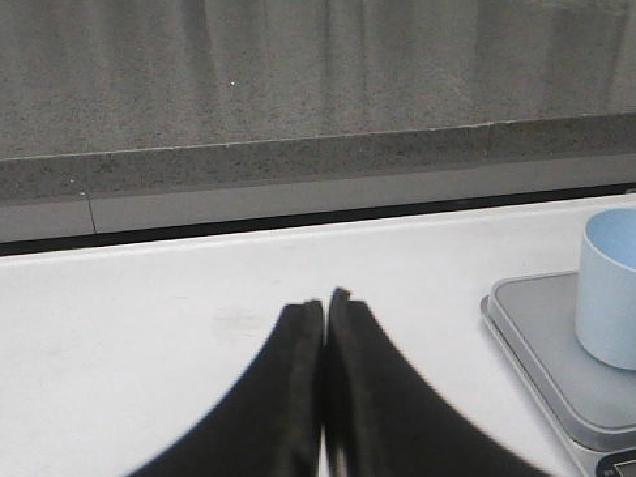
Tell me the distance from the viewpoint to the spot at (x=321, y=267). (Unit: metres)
Close to 0.570 m.
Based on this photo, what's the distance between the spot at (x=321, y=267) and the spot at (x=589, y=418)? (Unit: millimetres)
257 mm
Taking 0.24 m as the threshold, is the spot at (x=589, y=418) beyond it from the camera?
yes
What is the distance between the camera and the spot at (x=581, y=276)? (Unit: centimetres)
The spot at (x=581, y=276) sits about 40.5 cm away.
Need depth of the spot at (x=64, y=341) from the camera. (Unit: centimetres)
Maybe 49.3 cm.
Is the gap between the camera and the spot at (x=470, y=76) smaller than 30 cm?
no
